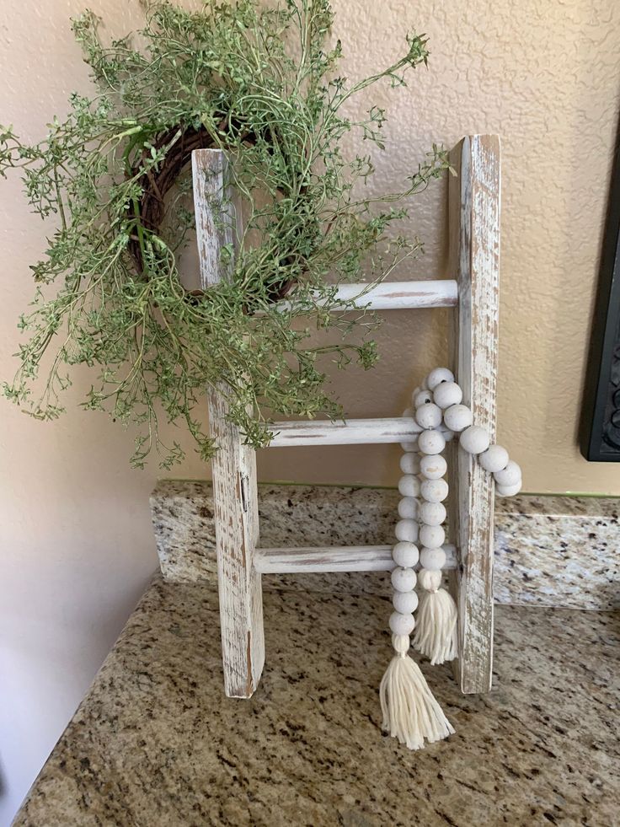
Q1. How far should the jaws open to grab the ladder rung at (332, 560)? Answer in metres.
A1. around 0.019 m

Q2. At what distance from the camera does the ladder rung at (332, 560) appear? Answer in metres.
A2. around 0.615 m

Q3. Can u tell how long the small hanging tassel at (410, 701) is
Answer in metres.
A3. around 0.090 m

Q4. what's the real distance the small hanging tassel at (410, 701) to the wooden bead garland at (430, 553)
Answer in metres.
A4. around 0.119 m

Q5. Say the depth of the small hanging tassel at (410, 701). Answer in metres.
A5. around 0.595 m

